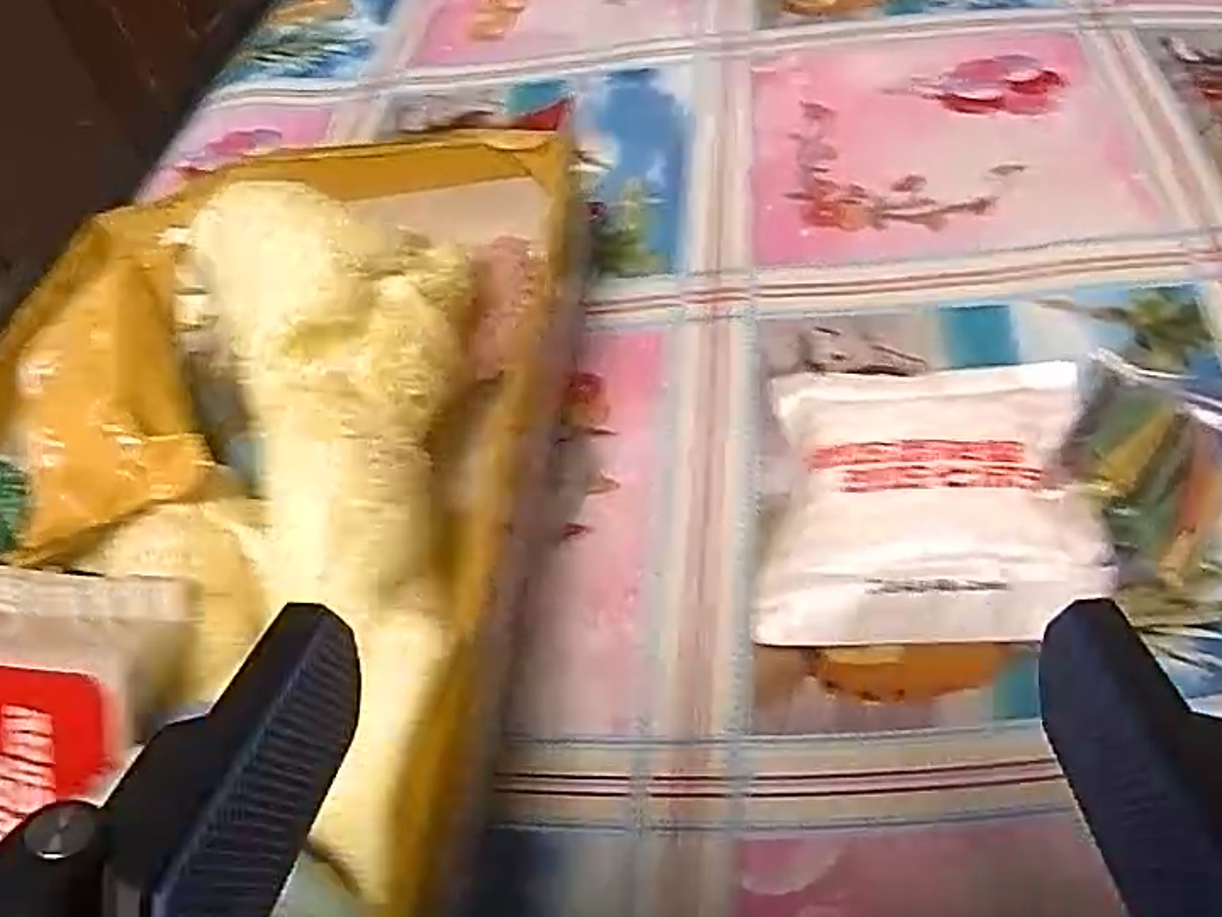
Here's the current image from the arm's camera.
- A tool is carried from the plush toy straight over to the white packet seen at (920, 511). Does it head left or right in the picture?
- Right.
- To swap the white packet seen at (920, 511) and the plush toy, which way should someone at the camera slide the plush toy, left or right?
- Right.
